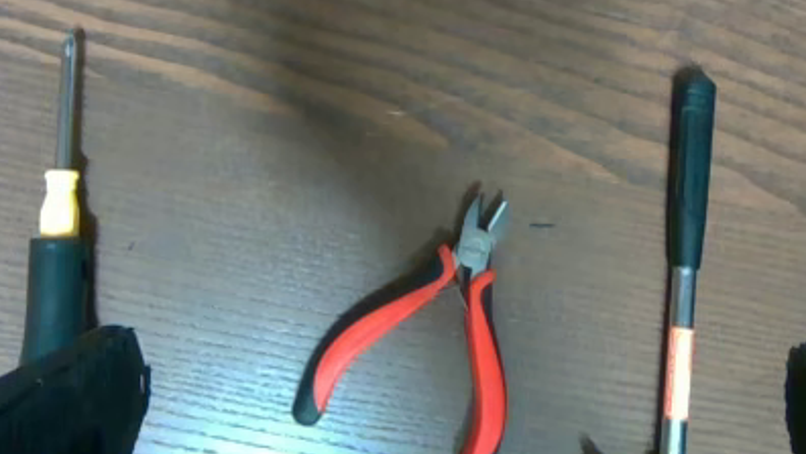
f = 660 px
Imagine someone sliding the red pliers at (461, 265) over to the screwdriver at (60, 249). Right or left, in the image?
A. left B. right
A
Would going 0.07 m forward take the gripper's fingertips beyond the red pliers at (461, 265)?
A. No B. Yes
A
